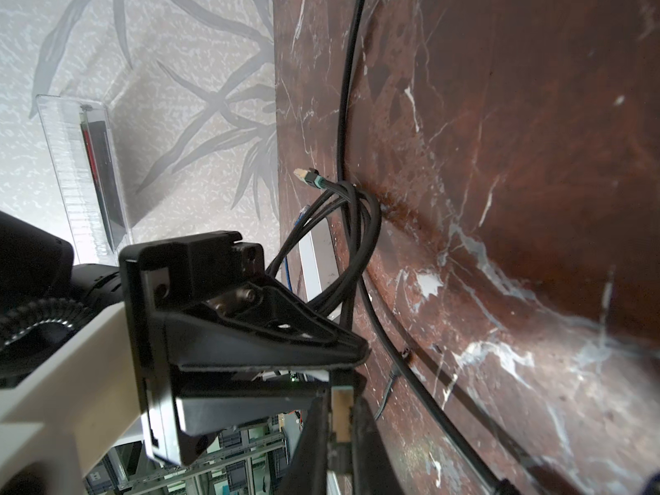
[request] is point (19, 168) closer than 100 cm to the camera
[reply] yes
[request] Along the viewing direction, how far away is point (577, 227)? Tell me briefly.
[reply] It's roughly 8.2 cm from the lens.
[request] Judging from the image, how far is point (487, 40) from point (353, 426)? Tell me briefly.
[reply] My estimate is 13.6 cm.
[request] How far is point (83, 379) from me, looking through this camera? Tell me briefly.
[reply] I'd estimate 10.1 cm.
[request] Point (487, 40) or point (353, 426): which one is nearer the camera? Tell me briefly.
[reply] The closer one is point (353, 426).
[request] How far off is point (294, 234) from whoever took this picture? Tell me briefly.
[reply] That's 22.9 cm.
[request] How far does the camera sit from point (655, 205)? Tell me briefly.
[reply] It's about 6.6 cm away.
